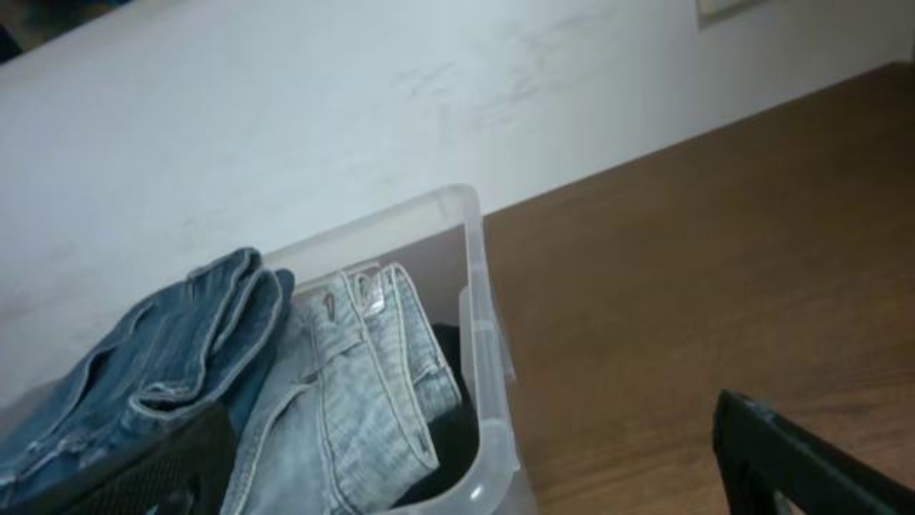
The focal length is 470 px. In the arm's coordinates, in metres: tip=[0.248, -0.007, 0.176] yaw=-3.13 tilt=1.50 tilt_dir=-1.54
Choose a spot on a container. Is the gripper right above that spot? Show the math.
Container: at (423, 235)
Where the gripper would land: below the picture
Offset right in the picture: about -0.060 m
Offset up in the picture: about 0.287 m
Picture right, in the arm's axes = (cos(yaw), sin(yaw)) = (cos(-3.13), sin(-3.13)) = (-1.000, -0.012)
Picture up, in the arm's axes = (-sin(yaw), cos(yaw)) = (0.012, -1.000)
Move = offset right * picture right + offset up * picture up = -0.060 * (-1.000, -0.012) + 0.287 * (0.012, -1.000) = (0.063, -0.286) m
New position = tip + move = (0.248, -0.007) + (0.063, -0.286) = (0.311, -0.293) m
Distance to move = sqrt(0.063^2 + (-0.286)^2) = 0.293 m
Lined up (within 0.02 m)? 0.293 >= 0.02, so no
